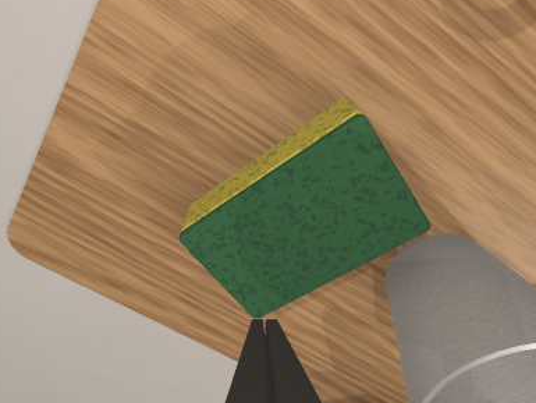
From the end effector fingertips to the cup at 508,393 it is 0.16 metres.
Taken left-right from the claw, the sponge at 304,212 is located 0.02 metres right.
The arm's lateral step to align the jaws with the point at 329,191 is 0.03 metres right.
